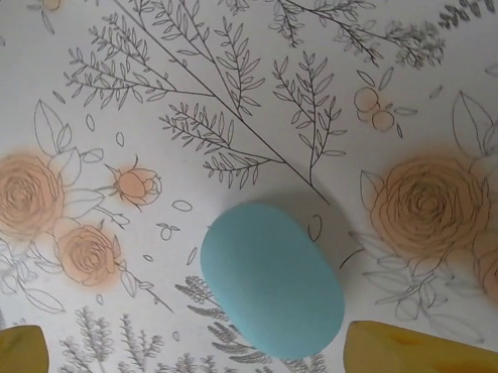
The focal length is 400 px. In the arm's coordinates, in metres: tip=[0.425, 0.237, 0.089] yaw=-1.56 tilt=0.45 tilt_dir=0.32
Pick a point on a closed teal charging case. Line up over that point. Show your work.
Closed teal charging case: pixel (272, 278)
Going straight down, the gripper lands at: (215, 288)
Gap right in the picture: about 0.021 m
Gap up in the picture: about 0.005 m
Picture right, in the arm's axes = (cos(yaw), sin(yaw)) = (cos(-1.56), sin(-1.56)) = (0.011, -1.000)
Picture up, in the arm's axes = (-sin(yaw), cos(yaw)) = (1.000, 0.011)
Move = gap right * picture right + gap up * picture up = 0.021 * (0.011, -1.000) + 0.005 * (1.000, 0.011) = (0.005, -0.021) m
Target = tip + move = (0.425, 0.237) + (0.005, -0.021) = (0.430, 0.216) m
Distance to move = sqrt(0.005^2 + (-0.021)^2) = 0.022 m
Lined up before moving (within 0.02 m)? 0.022 >= 0.02, so no
